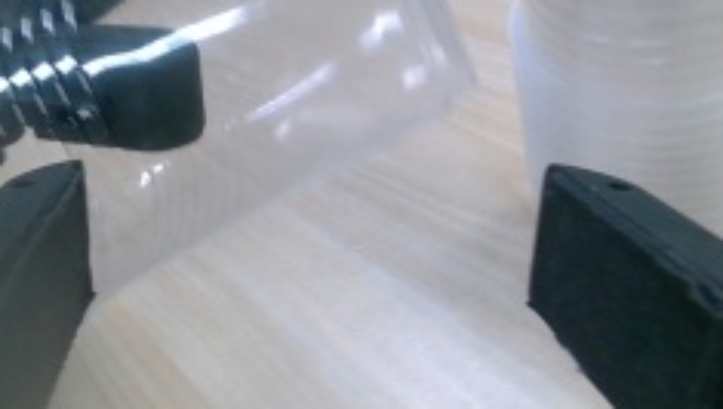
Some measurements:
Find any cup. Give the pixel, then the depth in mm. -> column 216, row 84, 135 mm
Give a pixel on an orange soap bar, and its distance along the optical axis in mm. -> not in this picture
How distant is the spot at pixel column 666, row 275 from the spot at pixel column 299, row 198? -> ~230 mm
